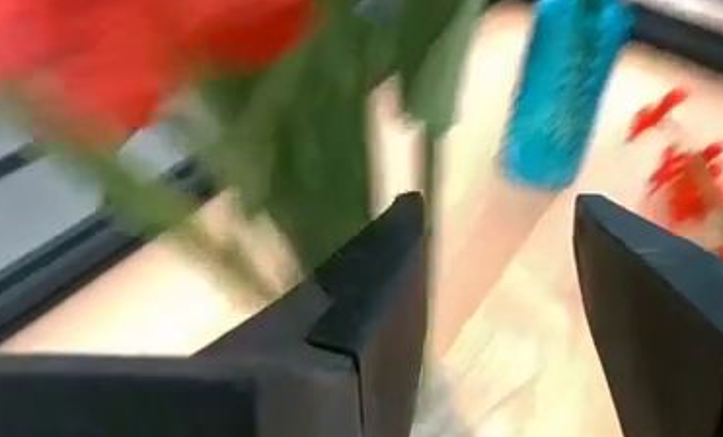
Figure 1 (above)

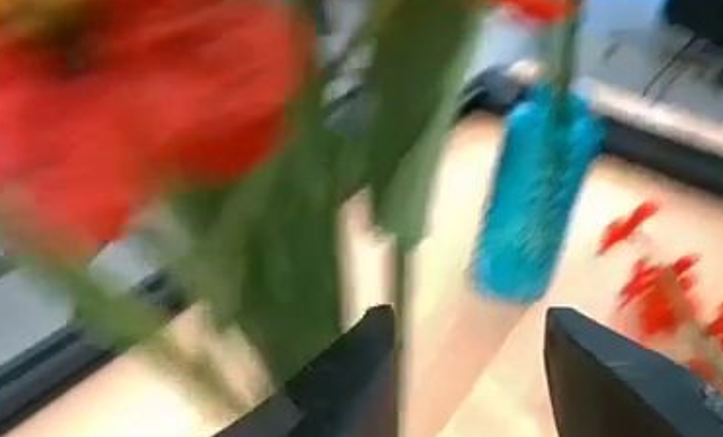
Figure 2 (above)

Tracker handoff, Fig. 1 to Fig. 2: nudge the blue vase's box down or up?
Down
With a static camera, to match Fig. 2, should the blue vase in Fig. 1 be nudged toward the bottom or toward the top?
Toward the bottom
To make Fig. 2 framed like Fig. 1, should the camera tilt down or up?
Down
